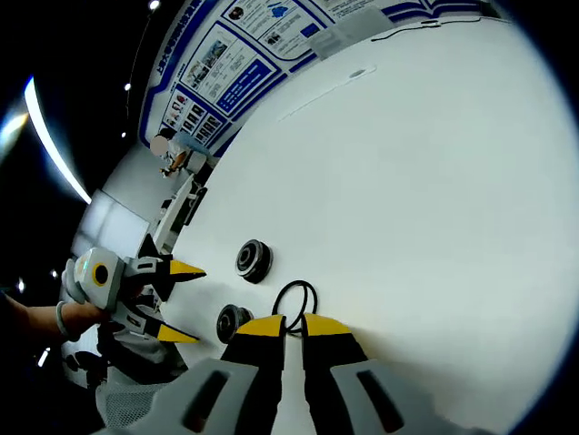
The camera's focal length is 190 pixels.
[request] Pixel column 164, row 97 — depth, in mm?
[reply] 2189 mm
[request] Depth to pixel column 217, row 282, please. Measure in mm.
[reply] 249 mm
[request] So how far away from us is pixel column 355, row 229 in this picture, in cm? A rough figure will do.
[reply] 14 cm
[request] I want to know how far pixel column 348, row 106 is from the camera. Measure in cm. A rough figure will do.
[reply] 26 cm
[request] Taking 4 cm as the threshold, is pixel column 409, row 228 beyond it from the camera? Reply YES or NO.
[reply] YES
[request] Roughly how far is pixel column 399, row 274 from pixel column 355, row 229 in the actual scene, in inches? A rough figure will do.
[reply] 2 in
